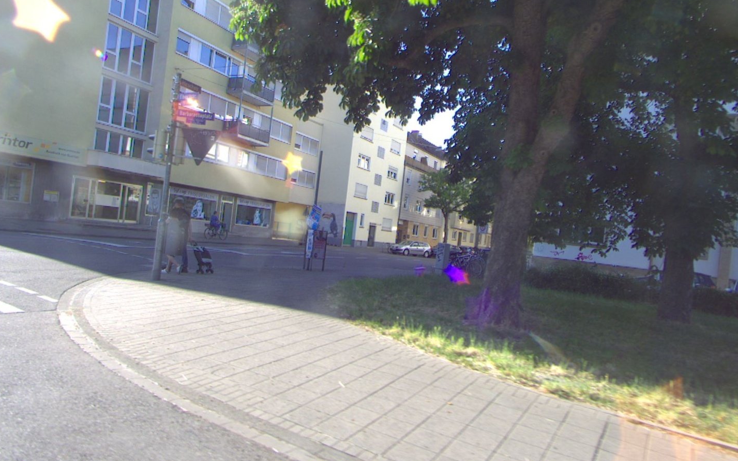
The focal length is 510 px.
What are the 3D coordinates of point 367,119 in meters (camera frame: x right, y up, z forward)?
(-0.04, 2.55, 12.12)

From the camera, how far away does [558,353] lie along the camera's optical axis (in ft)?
22.7

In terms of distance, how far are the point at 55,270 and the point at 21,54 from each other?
1943cm

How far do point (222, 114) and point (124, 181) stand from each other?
8.66 metres

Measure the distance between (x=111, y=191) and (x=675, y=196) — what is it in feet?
105

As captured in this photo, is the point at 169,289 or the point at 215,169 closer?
the point at 169,289

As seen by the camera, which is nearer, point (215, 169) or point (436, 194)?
point (215, 169)

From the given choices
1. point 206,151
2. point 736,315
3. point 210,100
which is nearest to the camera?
point 206,151

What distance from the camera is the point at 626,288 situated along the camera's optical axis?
18657mm

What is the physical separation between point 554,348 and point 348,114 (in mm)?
6810

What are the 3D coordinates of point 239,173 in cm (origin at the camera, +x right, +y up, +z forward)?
(-977, 410, 3797)

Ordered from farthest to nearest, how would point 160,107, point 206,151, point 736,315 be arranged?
1. point 160,107
2. point 736,315
3. point 206,151

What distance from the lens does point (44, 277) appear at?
29.4ft

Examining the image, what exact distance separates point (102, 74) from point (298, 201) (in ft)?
69.1

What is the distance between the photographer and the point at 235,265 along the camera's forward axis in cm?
1619

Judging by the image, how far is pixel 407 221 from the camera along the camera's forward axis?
61634mm

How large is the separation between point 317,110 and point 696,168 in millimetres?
8969

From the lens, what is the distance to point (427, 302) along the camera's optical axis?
35.4ft

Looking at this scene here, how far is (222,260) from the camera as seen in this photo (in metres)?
17.5

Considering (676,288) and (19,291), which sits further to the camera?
(676,288)

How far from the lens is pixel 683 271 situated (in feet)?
41.4

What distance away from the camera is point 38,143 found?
2492 cm

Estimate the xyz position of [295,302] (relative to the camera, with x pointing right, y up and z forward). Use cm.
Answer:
(-126, -116, 857)
